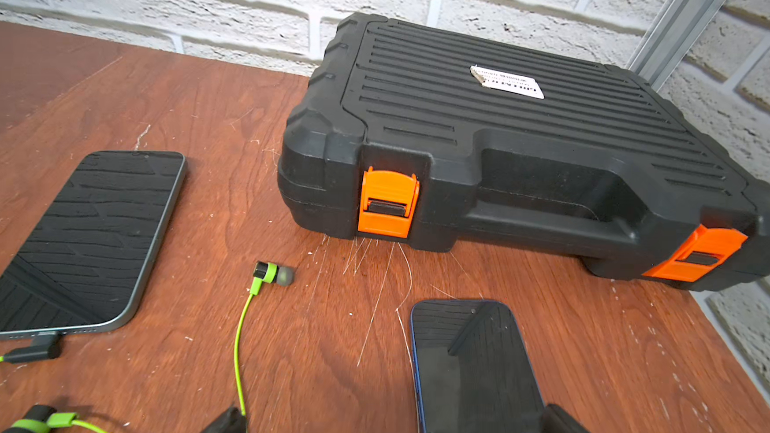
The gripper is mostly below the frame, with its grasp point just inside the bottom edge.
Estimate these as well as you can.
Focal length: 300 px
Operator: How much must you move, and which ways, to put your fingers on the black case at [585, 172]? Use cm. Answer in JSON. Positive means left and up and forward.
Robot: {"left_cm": -13.1, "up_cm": 4.4, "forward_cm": 14.5}
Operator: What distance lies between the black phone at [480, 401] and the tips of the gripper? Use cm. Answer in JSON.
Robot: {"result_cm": 8.5}
